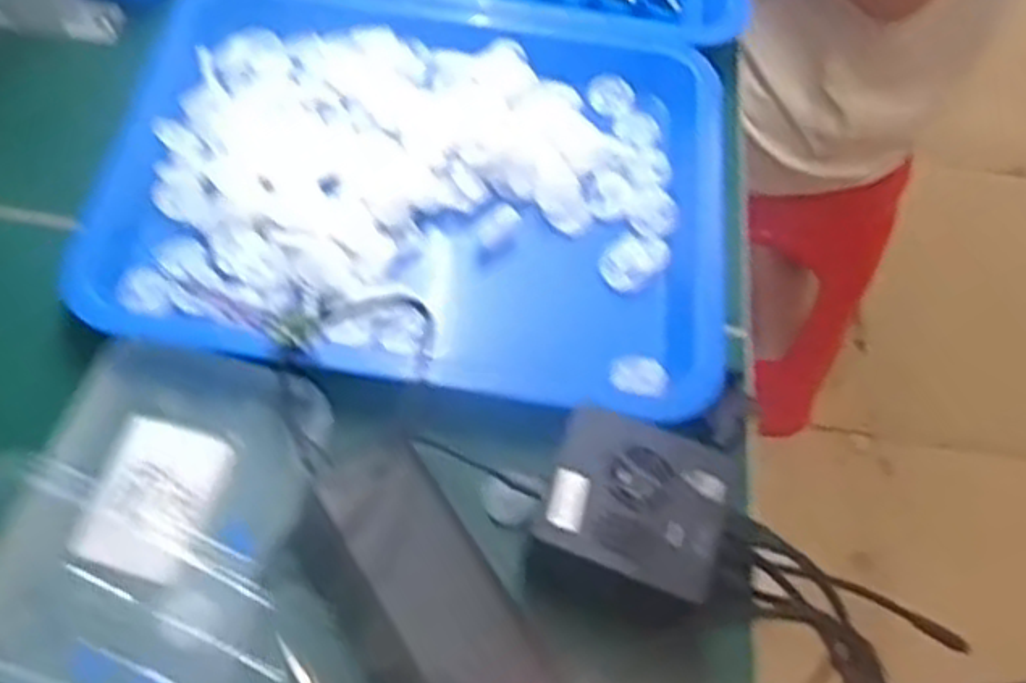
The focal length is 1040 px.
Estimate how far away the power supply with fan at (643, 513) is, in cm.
46.4
